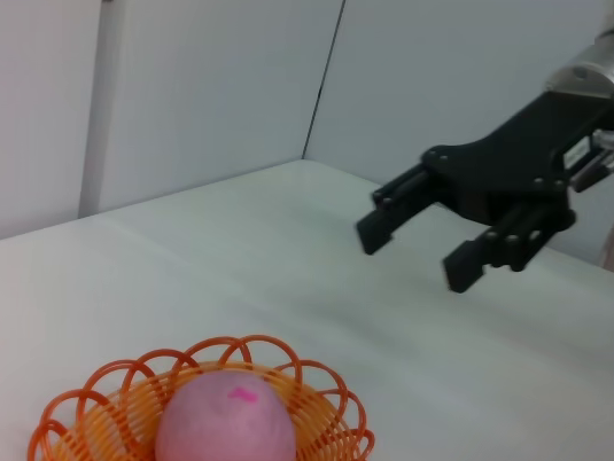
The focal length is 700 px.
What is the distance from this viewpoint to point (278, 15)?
736 millimetres

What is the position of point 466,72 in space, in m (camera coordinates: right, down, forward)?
(0.184, -0.182, 0.822)

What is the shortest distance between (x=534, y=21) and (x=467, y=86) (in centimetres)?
9.7

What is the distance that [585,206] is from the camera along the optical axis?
31.83 inches

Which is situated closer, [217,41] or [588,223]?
[217,41]

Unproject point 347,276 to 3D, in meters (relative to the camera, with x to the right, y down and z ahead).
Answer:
(0.035, 0.040, 0.603)

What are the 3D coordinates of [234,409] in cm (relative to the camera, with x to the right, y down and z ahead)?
(-3.1, 7.7, 29.8)

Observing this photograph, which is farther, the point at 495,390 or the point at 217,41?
the point at 217,41

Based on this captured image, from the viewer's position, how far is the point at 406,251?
2.293ft

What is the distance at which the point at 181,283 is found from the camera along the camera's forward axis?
1.697 ft

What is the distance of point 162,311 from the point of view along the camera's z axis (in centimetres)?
47.4

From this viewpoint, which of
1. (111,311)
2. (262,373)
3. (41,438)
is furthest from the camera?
(111,311)

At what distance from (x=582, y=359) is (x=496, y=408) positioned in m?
0.14

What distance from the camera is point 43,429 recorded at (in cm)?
27.8

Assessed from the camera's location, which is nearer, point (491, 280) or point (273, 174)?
point (491, 280)

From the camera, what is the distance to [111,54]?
1.803ft

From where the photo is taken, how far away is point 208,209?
67.2 cm

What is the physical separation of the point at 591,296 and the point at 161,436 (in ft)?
1.75

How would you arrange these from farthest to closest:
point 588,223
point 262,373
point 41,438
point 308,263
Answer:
point 588,223, point 308,263, point 262,373, point 41,438

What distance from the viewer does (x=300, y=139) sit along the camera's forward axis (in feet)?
2.94

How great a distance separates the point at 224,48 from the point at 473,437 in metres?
0.43

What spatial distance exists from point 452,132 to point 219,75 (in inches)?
12.10

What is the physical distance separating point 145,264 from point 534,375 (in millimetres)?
303
